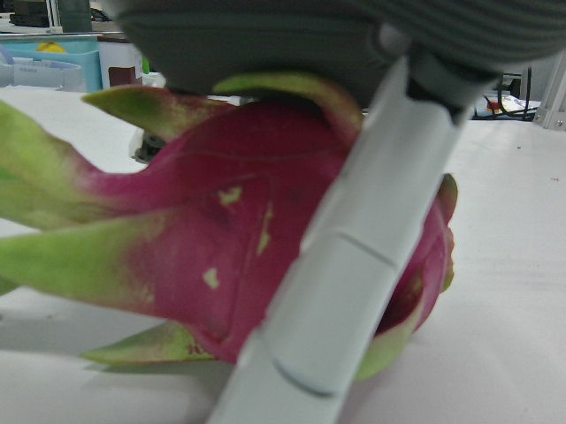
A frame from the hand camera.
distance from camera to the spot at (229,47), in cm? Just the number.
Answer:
8.1
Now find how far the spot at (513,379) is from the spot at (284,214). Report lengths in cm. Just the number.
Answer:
11.3
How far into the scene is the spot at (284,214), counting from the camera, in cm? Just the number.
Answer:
8.9
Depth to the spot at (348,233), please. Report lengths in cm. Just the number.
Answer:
6.6
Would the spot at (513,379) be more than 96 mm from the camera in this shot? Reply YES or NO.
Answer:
YES
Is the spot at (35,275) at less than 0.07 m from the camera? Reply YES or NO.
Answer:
NO
